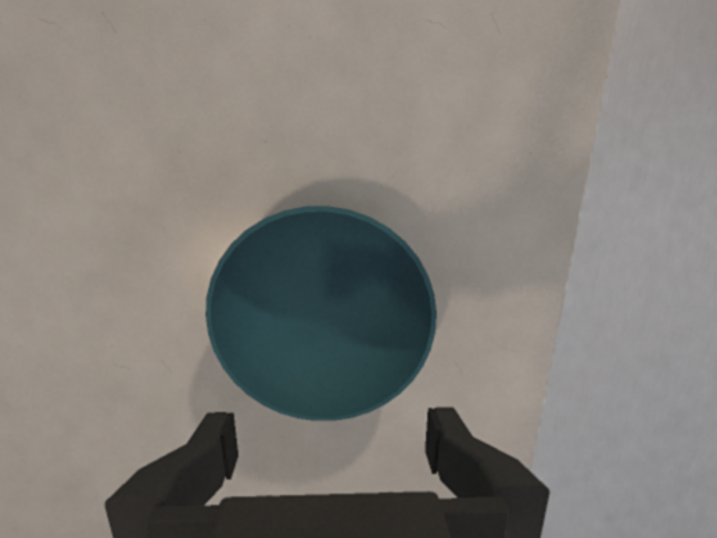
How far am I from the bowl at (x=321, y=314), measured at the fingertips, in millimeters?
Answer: roughly 123 mm
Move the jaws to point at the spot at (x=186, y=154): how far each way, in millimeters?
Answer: 88 mm left, 108 mm up
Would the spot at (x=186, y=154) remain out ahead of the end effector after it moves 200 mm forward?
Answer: no
